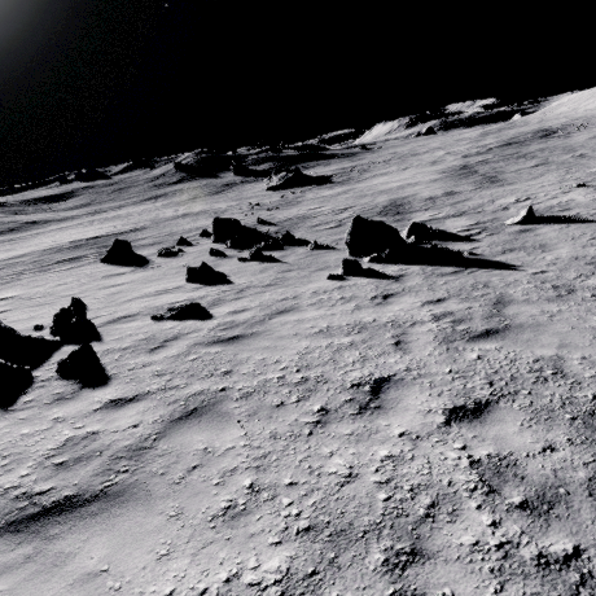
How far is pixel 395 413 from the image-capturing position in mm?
4457

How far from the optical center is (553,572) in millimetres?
2655

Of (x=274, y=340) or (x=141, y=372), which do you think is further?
(x=274, y=340)

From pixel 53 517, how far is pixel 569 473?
13.6 ft

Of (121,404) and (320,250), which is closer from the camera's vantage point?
(121,404)

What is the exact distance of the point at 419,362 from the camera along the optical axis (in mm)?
5628

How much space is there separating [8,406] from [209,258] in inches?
489

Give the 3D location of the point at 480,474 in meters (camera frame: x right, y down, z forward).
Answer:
(1.44, 1.40, 3.49)

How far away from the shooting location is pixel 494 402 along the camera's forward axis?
4.50 meters

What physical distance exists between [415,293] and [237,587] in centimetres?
716

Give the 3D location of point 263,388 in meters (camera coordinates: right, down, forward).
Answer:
(-0.46, 1.13, 5.34)

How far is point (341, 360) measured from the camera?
19.4ft

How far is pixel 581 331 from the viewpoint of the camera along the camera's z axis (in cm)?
611

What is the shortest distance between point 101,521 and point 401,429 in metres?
2.74

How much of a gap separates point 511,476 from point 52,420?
16.3 feet

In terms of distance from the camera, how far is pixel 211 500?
344cm

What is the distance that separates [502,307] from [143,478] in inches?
249

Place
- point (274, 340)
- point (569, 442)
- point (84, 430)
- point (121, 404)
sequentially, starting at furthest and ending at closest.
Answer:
1. point (274, 340)
2. point (121, 404)
3. point (84, 430)
4. point (569, 442)

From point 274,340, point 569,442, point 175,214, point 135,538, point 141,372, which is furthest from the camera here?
point 175,214

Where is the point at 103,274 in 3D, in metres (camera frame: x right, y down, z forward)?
(-8.61, -1.08, 17.73)

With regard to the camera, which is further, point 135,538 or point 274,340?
point 274,340

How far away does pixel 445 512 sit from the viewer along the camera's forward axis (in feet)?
10.3

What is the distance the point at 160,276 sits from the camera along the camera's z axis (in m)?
15.3
